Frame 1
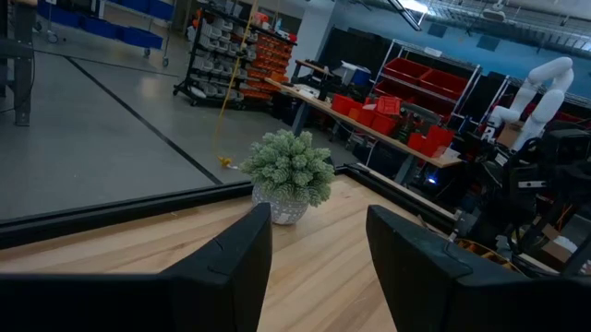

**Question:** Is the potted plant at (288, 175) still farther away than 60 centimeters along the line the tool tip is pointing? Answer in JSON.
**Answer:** {"value": false}

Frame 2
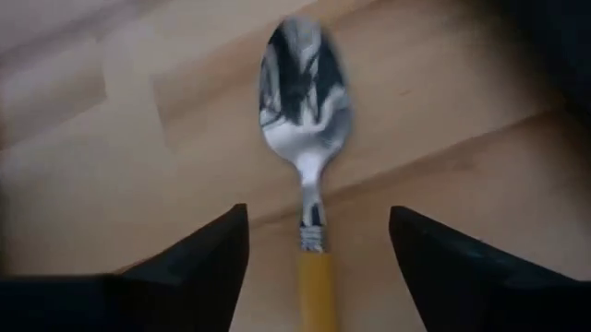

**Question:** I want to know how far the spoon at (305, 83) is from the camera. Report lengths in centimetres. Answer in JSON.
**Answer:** {"value_cm": 13.4}

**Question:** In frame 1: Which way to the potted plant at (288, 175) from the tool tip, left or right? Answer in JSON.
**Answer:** {"value": "left"}

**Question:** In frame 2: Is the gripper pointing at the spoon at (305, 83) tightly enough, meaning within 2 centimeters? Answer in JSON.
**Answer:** {"value": false}

